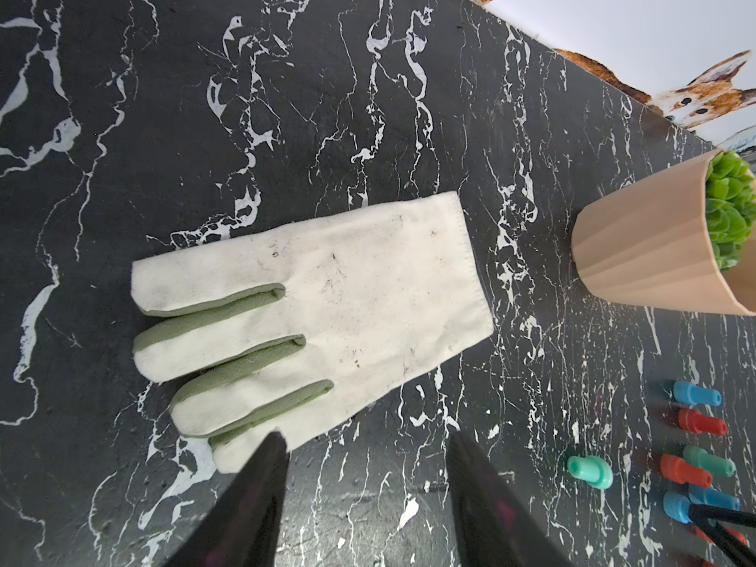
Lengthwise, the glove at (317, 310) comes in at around 10.1 in.
